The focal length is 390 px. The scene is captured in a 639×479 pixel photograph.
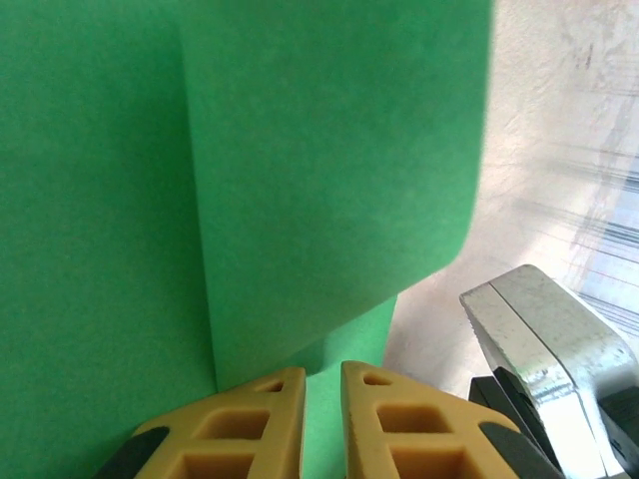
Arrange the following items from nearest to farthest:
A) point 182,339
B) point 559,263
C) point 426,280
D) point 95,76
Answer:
point 95,76 → point 182,339 → point 426,280 → point 559,263

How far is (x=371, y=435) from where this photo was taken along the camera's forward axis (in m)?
0.06

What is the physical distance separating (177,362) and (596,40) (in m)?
0.23

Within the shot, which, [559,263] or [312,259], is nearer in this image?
[312,259]

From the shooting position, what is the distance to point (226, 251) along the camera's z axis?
0.07 meters

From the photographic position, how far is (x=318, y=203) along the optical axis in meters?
0.07

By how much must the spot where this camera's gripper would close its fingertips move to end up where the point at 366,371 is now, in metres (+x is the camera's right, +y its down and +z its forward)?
(0.010, -0.005, -0.010)

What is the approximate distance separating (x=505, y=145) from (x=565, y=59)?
5.4 centimetres

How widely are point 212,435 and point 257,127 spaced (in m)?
0.05

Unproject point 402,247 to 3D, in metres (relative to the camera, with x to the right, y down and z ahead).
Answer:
(0.021, 0.003, 0.095)

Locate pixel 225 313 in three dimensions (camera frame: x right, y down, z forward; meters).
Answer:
(-0.016, 0.014, 0.070)

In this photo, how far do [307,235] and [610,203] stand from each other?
0.50 meters

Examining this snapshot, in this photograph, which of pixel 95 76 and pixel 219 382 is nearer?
pixel 95 76

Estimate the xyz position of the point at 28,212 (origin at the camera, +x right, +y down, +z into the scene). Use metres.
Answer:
(-0.033, -0.003, 0.044)

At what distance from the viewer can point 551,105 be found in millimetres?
166

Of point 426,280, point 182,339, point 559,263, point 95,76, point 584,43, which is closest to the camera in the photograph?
point 95,76

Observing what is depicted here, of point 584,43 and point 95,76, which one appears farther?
point 584,43

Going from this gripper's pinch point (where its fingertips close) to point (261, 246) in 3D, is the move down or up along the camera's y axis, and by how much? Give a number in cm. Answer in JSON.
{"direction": "up", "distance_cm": 3.2}

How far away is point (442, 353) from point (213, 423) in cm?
13.0

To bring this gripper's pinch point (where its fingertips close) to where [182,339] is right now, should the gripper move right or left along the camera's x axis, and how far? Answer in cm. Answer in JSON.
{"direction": "left", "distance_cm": 2.3}

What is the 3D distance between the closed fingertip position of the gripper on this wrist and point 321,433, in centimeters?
2.3

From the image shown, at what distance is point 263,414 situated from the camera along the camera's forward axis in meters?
0.07

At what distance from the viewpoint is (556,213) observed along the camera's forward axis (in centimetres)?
24.7

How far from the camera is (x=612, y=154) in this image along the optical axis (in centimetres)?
33.1

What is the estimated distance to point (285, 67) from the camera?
60 millimetres

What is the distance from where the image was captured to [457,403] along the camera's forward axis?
7.0 centimetres
